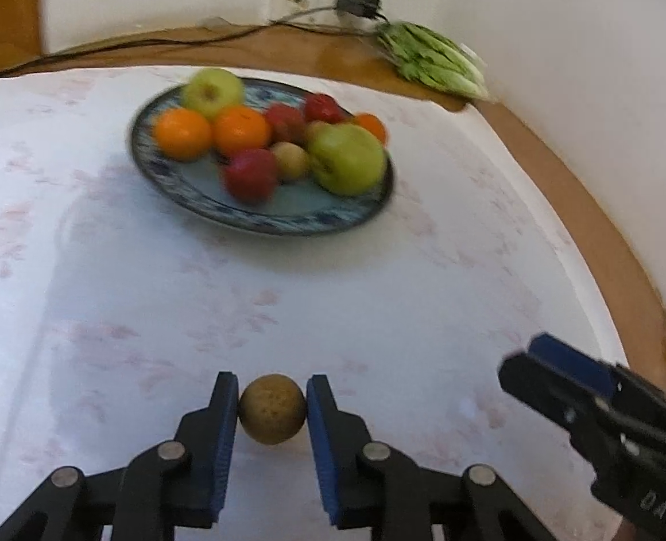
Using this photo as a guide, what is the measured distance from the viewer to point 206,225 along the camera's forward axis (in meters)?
0.18

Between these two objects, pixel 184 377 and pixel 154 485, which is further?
pixel 184 377

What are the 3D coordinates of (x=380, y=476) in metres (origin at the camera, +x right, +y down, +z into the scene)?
(0.013, 0.047, 0.071)

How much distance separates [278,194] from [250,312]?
0.08m

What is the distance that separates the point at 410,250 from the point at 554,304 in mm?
149

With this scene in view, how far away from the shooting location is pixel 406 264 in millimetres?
215

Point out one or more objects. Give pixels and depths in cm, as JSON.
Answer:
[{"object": "blue patterned plate", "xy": [283, 222], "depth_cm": 18.6}, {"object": "white flowered tablecloth", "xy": [110, 303], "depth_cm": 13.4}, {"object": "small round brown fruit", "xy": [273, 409], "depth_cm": 10.8}]

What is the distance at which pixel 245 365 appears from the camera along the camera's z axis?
143 mm

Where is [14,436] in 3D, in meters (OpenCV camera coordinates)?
(-0.123, 0.065, 0.084)

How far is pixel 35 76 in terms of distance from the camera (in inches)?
8.57

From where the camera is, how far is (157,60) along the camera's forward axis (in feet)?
0.96

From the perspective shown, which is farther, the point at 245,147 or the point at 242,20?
the point at 242,20

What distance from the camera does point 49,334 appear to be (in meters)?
0.11

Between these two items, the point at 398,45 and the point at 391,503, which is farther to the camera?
the point at 398,45

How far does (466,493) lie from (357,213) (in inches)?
6.41

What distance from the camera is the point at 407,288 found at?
0.20 m

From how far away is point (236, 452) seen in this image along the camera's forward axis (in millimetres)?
121

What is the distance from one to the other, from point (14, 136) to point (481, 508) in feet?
1.06
